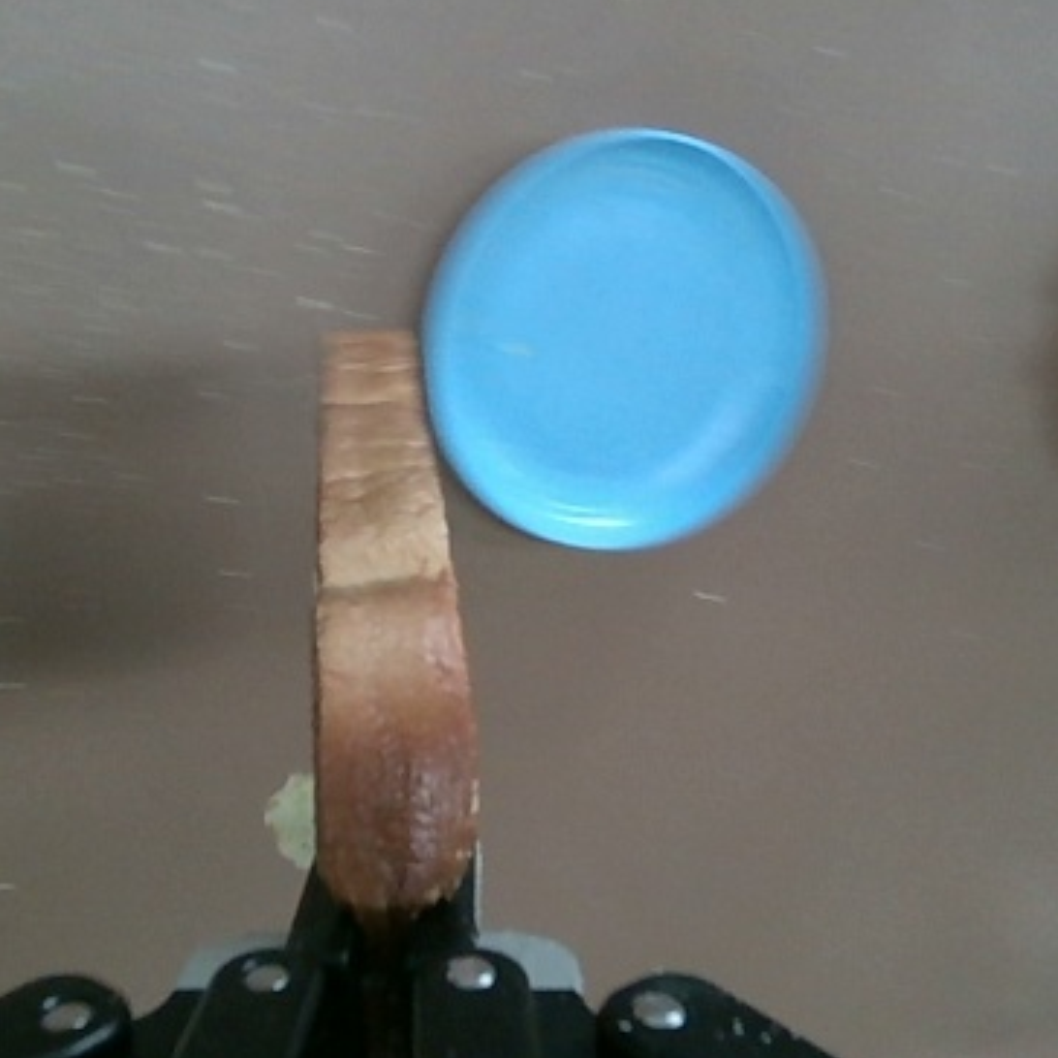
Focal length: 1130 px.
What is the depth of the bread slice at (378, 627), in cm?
13.9
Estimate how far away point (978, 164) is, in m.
0.595
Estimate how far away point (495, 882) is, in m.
0.612
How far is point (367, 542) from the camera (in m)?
0.158
